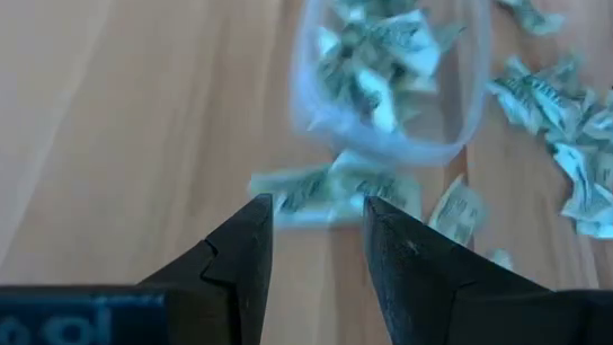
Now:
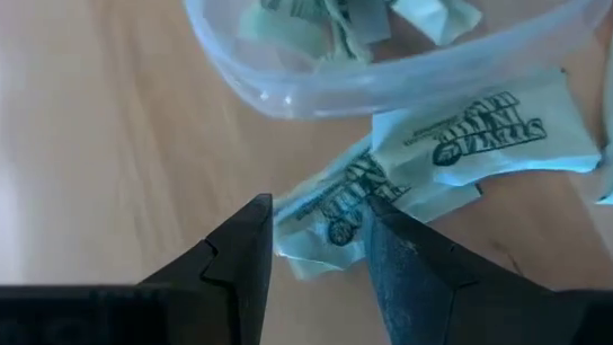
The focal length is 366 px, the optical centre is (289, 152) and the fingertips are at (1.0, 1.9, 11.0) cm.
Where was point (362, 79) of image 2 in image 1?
[348, 126]
